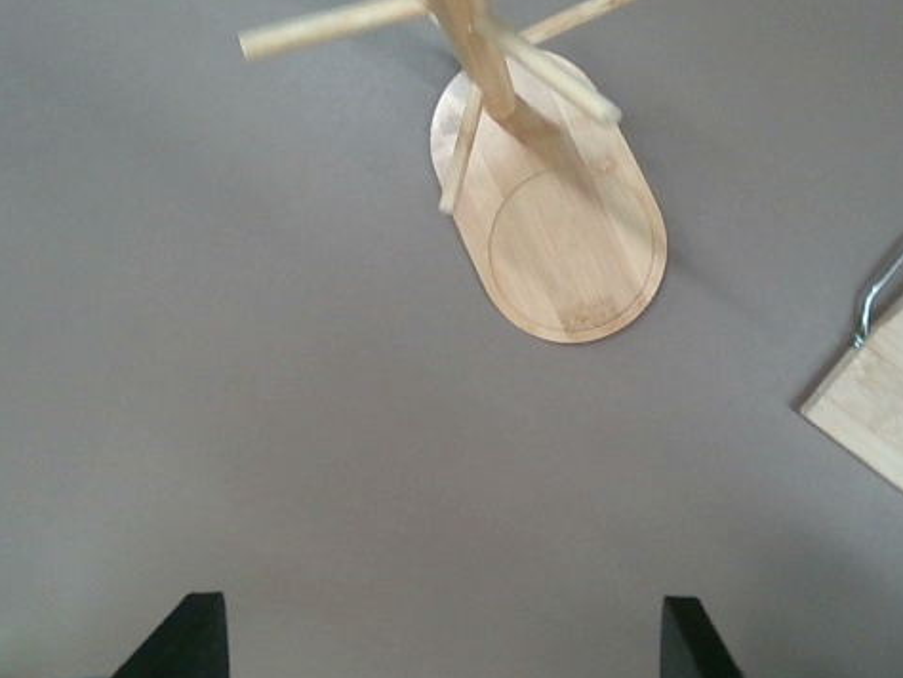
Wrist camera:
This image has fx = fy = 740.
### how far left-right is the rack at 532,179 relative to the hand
4.0 centimeters to the right.

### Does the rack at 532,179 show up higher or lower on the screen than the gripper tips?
Higher.

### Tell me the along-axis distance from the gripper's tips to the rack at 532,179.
38.6 centimeters.

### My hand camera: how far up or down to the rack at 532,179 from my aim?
15.8 centimeters up.

